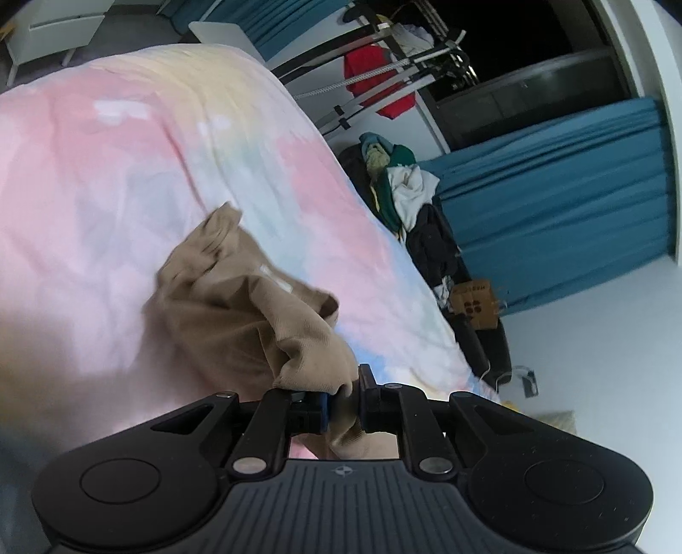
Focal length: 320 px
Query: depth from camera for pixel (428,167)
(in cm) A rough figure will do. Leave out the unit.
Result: 175
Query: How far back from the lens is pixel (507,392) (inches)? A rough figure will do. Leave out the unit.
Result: 73
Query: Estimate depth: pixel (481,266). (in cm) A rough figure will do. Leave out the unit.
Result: 208
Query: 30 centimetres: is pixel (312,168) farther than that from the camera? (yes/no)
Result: Yes.
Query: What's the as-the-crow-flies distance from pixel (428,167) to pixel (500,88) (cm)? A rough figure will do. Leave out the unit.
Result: 73
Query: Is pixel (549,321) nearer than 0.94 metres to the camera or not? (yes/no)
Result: No.
